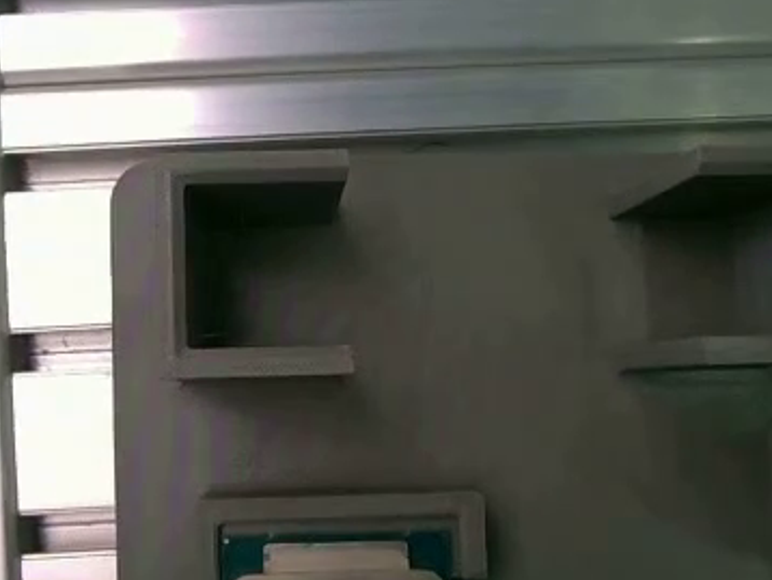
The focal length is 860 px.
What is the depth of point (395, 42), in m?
0.192
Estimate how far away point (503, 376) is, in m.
0.184
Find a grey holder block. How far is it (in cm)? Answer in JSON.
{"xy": [755, 249], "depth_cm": 17.6}
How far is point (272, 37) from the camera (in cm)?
19.2
